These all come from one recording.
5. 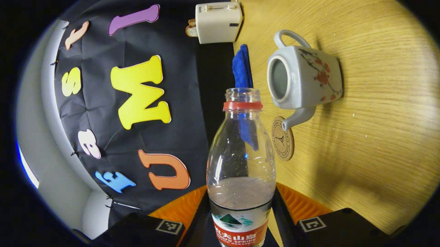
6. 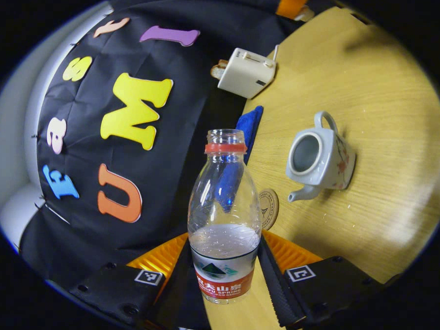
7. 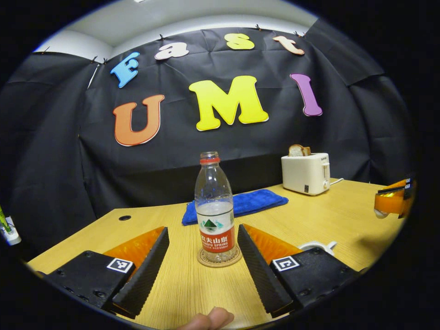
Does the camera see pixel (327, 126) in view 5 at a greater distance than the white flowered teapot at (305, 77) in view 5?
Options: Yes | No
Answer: Yes
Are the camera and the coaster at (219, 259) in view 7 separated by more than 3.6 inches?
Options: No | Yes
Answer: Yes
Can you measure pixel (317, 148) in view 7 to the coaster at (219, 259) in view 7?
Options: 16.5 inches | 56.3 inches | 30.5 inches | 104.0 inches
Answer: 30.5 inches
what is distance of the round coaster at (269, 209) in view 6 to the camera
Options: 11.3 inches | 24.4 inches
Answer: 11.3 inches
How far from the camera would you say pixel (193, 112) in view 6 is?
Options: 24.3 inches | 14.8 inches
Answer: 24.3 inches
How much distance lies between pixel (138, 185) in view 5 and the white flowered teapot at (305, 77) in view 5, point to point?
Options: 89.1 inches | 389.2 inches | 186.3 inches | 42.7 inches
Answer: 42.7 inches
